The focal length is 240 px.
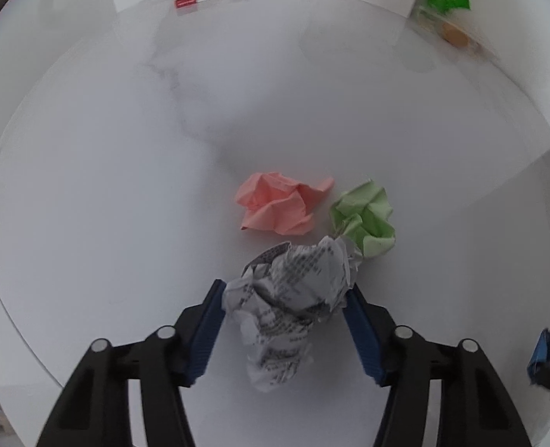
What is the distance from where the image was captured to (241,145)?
0.155m

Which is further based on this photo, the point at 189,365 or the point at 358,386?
the point at 358,386

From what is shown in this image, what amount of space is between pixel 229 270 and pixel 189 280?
24mm

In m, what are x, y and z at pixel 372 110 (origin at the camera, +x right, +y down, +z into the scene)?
(0.081, -0.095, 0.172)

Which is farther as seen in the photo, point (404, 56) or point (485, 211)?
point (404, 56)

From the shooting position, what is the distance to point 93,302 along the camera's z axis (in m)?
0.117

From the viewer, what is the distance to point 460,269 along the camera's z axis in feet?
0.425

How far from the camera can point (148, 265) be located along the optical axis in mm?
127

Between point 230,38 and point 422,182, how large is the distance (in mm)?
246

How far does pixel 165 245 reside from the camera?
131 mm

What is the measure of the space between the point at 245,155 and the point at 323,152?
0.052 meters

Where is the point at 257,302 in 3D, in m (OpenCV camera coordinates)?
(-0.007, 0.032, 0.093)

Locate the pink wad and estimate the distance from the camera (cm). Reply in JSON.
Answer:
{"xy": [276, 206], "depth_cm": 11.8}

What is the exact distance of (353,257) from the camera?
0.103 metres

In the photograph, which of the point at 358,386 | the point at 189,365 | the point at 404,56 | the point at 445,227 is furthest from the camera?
the point at 404,56

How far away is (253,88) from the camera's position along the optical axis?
0.574 ft

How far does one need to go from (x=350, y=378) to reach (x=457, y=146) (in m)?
0.213

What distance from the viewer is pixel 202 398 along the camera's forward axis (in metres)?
0.103
